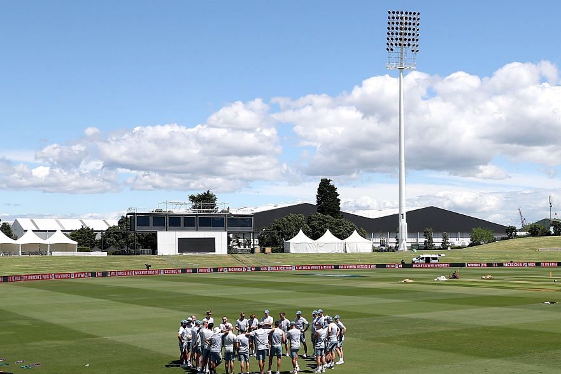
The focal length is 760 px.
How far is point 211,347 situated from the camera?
87.4 ft

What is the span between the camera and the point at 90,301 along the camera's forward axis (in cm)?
5745

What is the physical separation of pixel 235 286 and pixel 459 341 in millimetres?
39533

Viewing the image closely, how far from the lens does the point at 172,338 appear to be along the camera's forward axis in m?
36.4

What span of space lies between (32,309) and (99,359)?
23.5 meters

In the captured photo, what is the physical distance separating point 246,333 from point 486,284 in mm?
46024

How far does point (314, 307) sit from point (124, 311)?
39.2 feet

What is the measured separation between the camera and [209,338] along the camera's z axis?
2665 centimetres

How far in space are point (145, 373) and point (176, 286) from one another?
44.9 m

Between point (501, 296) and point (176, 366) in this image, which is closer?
point (176, 366)

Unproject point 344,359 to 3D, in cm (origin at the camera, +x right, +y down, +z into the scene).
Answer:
(250, 675, 2893)

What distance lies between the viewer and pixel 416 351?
30469 mm

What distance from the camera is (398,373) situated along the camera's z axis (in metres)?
25.9

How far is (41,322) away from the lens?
4452cm

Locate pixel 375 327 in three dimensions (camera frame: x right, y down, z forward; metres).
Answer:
(4.93, 7.32, 38.54)

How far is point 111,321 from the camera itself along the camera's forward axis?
1734 inches

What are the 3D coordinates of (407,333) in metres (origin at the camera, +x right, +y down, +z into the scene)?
(6.18, 7.16, 35.83)

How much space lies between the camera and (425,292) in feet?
198

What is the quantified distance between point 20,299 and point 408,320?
33655 mm
